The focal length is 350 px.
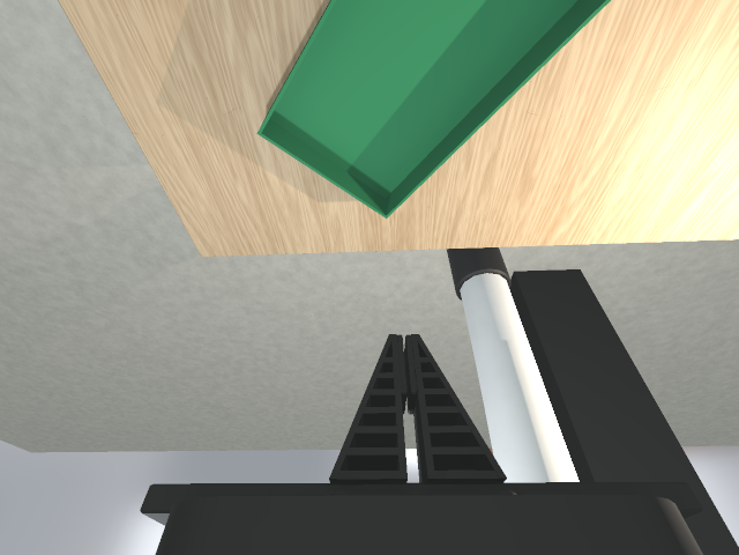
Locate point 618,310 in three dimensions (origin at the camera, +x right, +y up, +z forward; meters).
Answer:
(1.543, -0.204, 2.144)

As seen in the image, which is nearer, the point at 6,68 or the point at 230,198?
the point at 230,198

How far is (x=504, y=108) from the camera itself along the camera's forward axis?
0.383m

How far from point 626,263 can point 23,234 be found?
309.4 centimetres

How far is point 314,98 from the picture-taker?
1.226ft

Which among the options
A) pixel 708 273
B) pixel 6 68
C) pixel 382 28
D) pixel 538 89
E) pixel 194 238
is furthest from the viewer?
pixel 708 273

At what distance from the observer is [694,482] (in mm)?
1183

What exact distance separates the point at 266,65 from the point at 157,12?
101 millimetres

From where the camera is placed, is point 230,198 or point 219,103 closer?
point 219,103

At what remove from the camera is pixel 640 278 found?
1927 millimetres

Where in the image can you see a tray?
(410, 84)

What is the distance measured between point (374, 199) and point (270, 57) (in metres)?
0.188

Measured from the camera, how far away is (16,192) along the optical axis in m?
1.541

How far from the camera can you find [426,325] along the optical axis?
7.456 feet

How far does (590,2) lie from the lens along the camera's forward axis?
0.968 ft

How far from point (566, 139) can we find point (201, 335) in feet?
8.119

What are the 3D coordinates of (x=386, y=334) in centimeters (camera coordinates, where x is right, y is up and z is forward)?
(11.4, -38.9, 235.5)

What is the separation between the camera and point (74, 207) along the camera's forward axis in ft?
5.246
